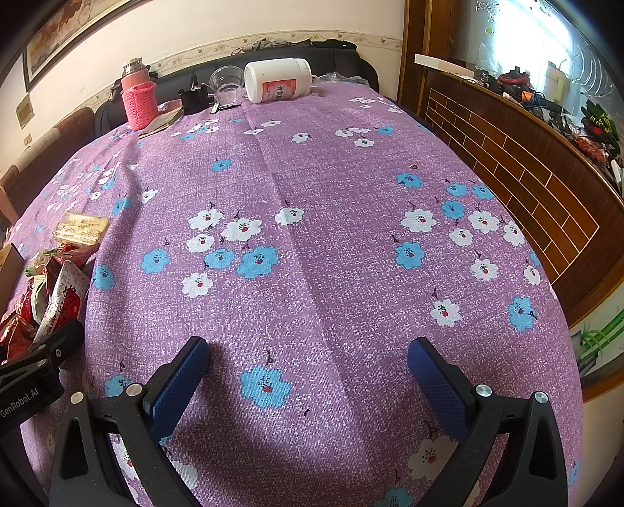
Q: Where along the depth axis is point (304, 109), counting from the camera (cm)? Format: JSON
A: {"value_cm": 31.1}
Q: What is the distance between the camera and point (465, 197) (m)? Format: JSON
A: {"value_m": 0.169}
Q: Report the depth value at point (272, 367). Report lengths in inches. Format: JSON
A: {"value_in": 4.2}
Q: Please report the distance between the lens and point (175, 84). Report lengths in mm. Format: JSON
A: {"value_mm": 911}
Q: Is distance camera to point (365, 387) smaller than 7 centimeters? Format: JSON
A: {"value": false}
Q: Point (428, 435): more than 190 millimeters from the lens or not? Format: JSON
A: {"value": false}
